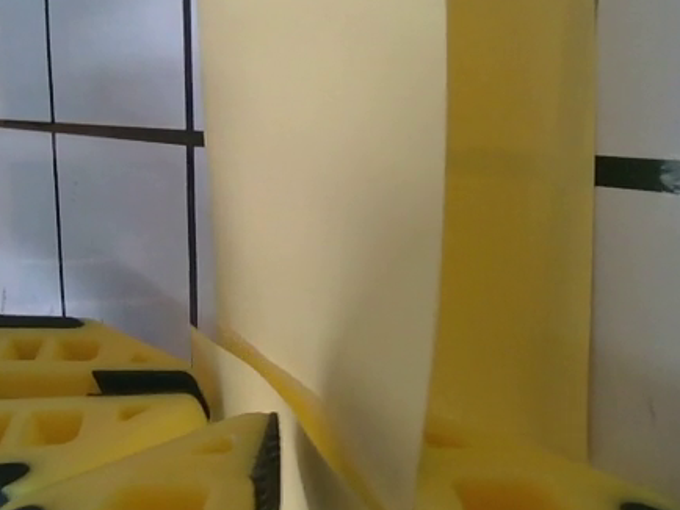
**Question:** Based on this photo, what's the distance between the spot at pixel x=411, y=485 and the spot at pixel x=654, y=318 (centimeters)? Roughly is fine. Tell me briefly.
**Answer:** About 4 centimeters.

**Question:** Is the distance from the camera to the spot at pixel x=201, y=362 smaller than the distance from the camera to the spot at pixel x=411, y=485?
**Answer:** No.

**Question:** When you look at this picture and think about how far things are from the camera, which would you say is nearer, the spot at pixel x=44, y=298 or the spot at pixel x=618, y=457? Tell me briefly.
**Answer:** The spot at pixel x=618, y=457 is the nearer one.

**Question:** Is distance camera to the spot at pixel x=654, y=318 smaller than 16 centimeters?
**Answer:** Yes.

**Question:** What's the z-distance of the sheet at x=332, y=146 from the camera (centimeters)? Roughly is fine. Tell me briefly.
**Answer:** It's about 10 centimeters away.

